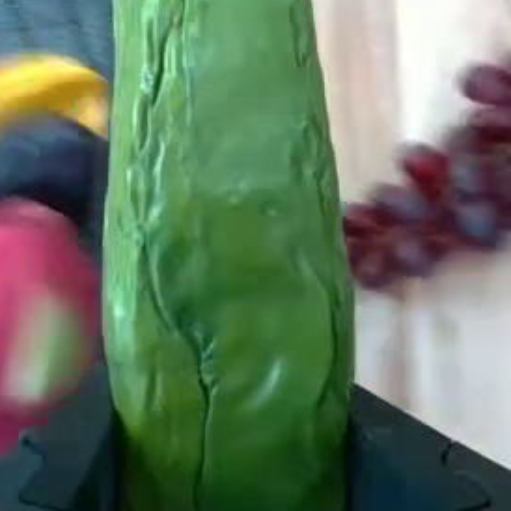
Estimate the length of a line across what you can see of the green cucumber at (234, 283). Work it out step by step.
True span ≈ 3.2 cm
Edge pixels: (105, 283), (347, 283)
Span in pixels = 347 - 105 = 242 px
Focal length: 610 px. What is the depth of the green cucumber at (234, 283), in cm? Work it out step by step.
Depth = focal length * true span / span in pixels = 610 * 3.2 / 242 = 8.1 cm
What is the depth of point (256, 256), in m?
0.08
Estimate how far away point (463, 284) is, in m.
0.28
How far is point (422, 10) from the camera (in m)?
0.32
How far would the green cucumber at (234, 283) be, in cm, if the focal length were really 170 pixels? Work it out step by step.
Depth = focal length * true span / span in pixels = 170 * 3.2 / 242 = 2.2 cm
